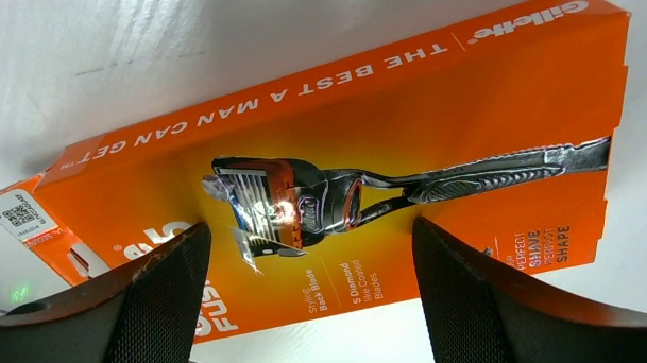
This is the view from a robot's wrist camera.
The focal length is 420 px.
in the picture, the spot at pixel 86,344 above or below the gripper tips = below
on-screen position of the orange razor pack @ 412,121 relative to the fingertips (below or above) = above
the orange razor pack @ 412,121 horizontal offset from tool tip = right: 2.9 cm
